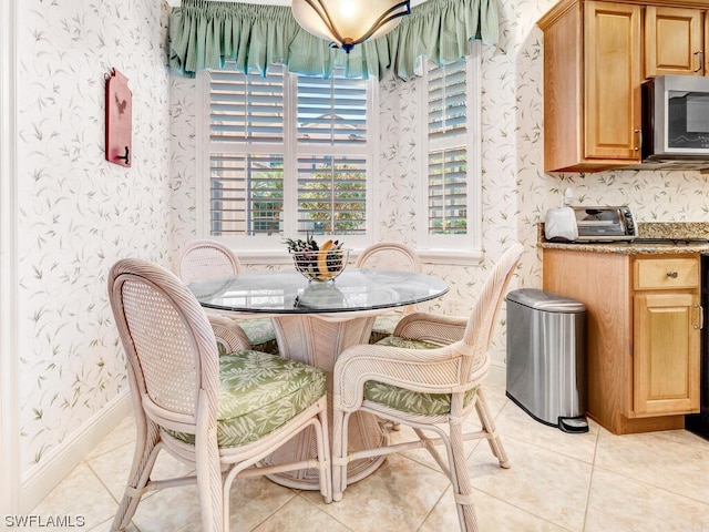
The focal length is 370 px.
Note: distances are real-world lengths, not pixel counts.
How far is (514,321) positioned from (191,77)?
286cm

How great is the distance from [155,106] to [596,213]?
2999 mm

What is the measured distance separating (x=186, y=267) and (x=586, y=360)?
242 cm

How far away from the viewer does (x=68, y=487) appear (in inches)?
59.6

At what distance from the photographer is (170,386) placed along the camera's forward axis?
1.00 metres

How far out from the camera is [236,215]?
300cm

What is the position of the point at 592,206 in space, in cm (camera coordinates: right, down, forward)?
(151, -38, 237)

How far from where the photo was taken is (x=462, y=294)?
2.74m

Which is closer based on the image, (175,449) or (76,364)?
(175,449)

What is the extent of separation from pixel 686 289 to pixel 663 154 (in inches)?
31.4

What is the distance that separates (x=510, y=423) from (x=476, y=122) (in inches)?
77.3

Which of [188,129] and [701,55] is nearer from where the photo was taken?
[701,55]

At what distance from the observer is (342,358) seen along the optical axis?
1270mm

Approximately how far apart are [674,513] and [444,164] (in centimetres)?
226

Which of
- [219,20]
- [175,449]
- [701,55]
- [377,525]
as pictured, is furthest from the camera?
[219,20]

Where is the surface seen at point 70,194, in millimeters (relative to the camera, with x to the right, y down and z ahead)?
(-1270, -319, 1664)

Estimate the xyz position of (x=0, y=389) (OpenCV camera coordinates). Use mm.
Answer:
(-1215, 424, 1278)

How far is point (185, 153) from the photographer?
2908 mm

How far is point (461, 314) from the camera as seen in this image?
2766 mm

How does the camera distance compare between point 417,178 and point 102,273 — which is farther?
point 417,178

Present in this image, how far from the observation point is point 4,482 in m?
1.29

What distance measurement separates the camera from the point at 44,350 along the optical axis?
1505 mm

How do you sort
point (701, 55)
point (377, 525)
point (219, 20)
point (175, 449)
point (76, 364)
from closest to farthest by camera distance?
1. point (175, 449)
2. point (377, 525)
3. point (76, 364)
4. point (701, 55)
5. point (219, 20)
